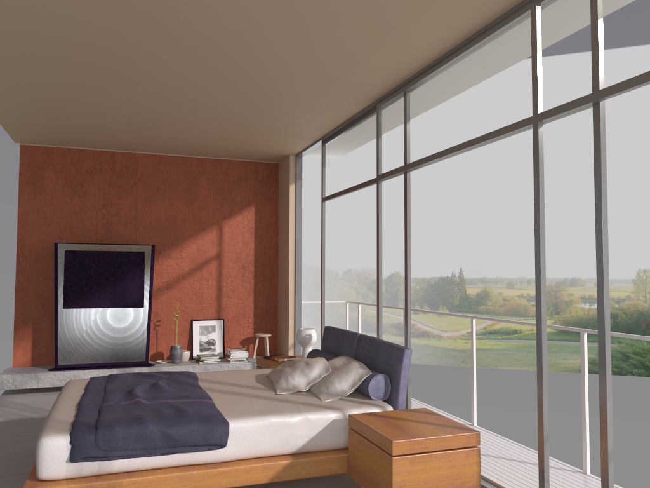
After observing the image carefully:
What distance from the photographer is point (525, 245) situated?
74.9ft

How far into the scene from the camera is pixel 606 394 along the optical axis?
288 centimetres

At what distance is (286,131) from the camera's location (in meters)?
6.70

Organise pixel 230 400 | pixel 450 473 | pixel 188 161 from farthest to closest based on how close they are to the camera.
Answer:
pixel 188 161 → pixel 230 400 → pixel 450 473

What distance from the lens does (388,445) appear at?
10.1ft

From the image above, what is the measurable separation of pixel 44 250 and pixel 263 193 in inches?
121

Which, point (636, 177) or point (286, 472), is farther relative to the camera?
point (636, 177)

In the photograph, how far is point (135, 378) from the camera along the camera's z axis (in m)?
4.68

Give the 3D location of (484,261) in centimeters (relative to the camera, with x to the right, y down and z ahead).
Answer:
(662, 72, 2333)

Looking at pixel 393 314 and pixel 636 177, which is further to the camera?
pixel 393 314

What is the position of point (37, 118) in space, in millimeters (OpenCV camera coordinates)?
(-3145, -1373, 6164)

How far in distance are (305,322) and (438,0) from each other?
906 inches

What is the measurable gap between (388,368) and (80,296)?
461cm

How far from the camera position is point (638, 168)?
850 inches

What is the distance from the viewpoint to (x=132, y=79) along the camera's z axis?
16.2 feet

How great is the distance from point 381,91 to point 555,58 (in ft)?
67.7

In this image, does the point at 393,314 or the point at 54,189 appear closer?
the point at 54,189

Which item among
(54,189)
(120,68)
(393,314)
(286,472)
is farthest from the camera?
(393,314)

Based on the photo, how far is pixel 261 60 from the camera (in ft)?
14.6

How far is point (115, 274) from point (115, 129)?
1865mm

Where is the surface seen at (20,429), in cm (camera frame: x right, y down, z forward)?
(-286, 174, 528)

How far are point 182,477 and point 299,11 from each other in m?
2.96

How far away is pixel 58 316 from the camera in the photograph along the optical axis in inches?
275
